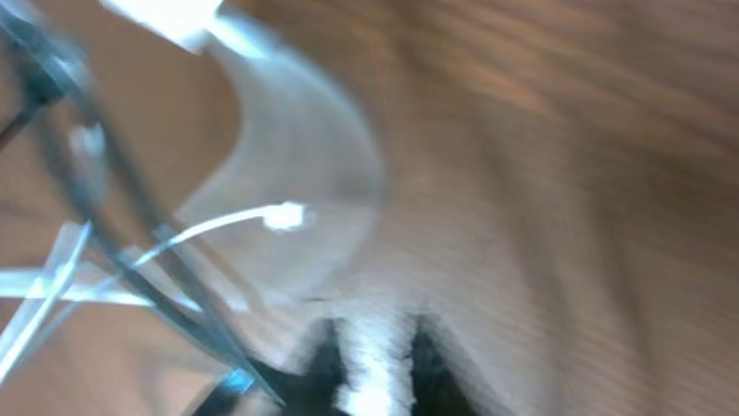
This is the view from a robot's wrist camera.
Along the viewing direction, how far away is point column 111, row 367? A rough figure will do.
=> ~29 cm
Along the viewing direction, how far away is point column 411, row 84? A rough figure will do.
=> ~26 cm
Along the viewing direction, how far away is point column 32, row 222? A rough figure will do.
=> ~33 cm
